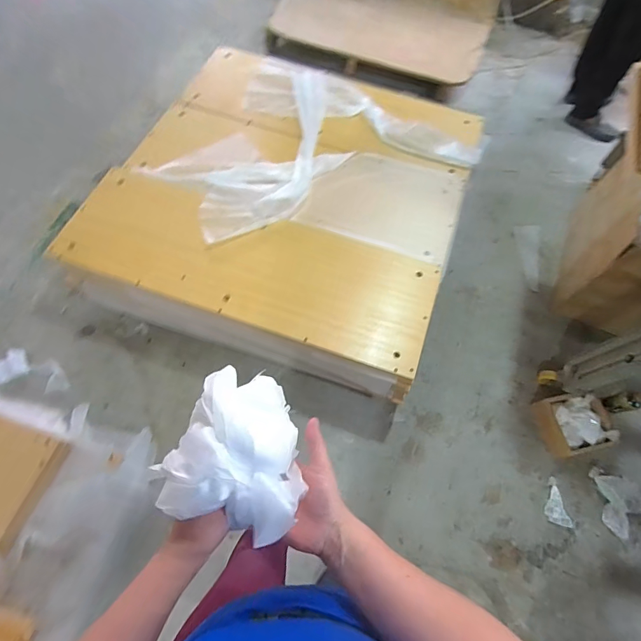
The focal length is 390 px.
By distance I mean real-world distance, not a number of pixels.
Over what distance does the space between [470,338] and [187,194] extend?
3.706 ft

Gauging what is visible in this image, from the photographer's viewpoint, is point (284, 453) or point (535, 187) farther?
point (535, 187)

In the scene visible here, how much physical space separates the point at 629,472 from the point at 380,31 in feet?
7.785

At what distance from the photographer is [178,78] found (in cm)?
197.8

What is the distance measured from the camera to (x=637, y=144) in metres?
0.838

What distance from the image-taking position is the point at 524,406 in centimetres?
135.5

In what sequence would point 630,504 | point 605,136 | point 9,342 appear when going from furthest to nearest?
point 605,136
point 9,342
point 630,504

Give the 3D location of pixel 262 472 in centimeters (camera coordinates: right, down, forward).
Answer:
(-5.9, 15.5, 39.9)

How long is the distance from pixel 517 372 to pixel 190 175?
138.4 centimetres

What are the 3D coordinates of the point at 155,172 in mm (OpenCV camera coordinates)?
(-601, -538, 1427)

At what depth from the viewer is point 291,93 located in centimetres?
159.7

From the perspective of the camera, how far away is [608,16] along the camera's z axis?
162.8 centimetres

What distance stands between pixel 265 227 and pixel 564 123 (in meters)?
1.601

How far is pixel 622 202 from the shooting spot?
50.50 inches

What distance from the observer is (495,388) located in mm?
1396

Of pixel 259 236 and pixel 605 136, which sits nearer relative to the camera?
pixel 259 236

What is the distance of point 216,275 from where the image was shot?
122.8 centimetres

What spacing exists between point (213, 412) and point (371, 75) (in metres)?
2.225

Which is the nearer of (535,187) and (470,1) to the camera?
(535,187)

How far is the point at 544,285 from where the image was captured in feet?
5.171

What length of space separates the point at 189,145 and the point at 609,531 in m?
1.982

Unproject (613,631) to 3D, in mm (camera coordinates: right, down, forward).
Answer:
(832, 883, 1113)

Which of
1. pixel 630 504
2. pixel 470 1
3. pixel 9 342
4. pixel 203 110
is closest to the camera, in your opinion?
pixel 630 504
